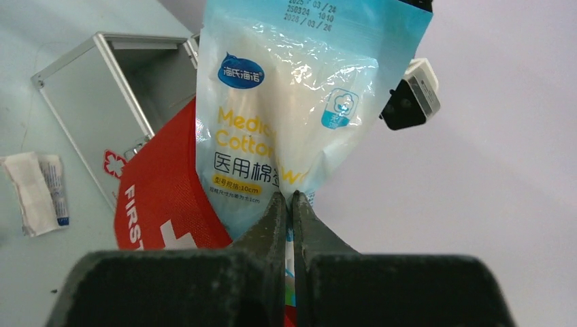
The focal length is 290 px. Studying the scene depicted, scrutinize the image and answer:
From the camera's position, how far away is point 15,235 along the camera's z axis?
0.912 ft

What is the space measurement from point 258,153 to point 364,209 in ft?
1.40

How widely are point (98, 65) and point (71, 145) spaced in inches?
4.48

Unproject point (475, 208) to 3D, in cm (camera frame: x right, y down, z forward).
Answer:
(29.7, 7.1, 46.8)

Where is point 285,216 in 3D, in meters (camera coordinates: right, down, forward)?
(-0.002, 0.020, 0.112)

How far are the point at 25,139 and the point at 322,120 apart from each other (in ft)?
1.13

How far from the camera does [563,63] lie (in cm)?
43.9

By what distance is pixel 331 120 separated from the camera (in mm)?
129

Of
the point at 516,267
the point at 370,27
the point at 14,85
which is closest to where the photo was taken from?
the point at 370,27

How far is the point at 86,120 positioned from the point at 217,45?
28.7 centimetres

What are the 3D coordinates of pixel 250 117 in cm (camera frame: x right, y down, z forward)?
(-1.9, -2.2, 13.4)

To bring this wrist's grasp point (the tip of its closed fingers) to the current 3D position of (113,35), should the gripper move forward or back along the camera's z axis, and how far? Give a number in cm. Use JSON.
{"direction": "forward", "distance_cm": 15.7}

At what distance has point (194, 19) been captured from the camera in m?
0.68

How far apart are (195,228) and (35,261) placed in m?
0.25

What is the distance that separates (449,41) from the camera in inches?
19.09

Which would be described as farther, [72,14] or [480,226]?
[480,226]

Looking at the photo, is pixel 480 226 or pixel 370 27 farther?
pixel 480 226

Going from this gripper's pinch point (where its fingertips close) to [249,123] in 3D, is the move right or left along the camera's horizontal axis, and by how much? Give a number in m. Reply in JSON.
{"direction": "left", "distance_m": 0.019}

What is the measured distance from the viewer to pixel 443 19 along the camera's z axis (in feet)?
1.59

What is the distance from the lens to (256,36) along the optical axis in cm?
12.2

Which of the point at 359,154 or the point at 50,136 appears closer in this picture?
the point at 50,136

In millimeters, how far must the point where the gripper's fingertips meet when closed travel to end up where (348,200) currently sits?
414

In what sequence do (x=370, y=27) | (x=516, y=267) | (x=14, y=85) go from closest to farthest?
(x=370, y=27), (x=14, y=85), (x=516, y=267)

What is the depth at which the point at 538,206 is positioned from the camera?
44.8cm

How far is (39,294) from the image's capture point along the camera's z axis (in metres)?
0.28

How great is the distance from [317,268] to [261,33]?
4.35 inches

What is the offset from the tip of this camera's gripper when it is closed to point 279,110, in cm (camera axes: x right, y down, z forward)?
(-0.5, -4.1, -2.1)
